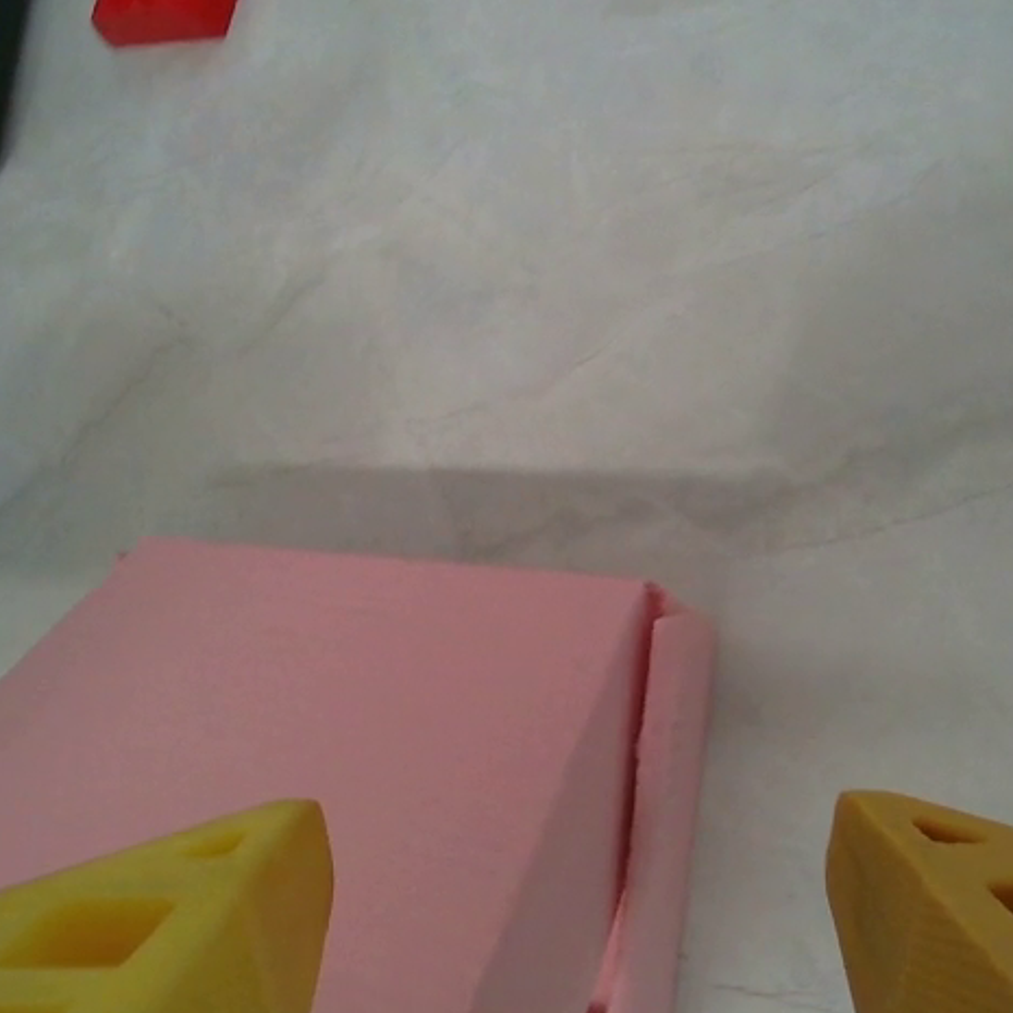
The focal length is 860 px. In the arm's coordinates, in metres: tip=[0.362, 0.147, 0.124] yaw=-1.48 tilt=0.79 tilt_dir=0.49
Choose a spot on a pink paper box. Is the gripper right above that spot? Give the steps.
Pink paper box: at (493, 726)
Going straight down, the gripper lands at: (757, 790)
Offset right in the picture ~ -0.036 m
Offset up in the picture ~ 0.014 m
Picture right, in the arm's axes = (cos(yaw), sin(yaw)) = (cos(-1.48), sin(-1.48)) = (0.091, -0.996)
Picture up, in the arm's axes = (-sin(yaw), cos(yaw)) = (0.996, 0.091)
Move = offset right * picture right + offset up * picture up = -0.036 * (0.091, -0.996) + 0.014 * (0.996, 0.091) = (0.011, 0.037) m
Goal = tip + move = (0.362, 0.147) + (0.011, 0.037) = (0.373, 0.184) m
Length of the move = sqrt(0.011**2 + 0.037**2) = 0.039 m
Lined up (within 0.02 m)? 0.039 >= 0.02, so no
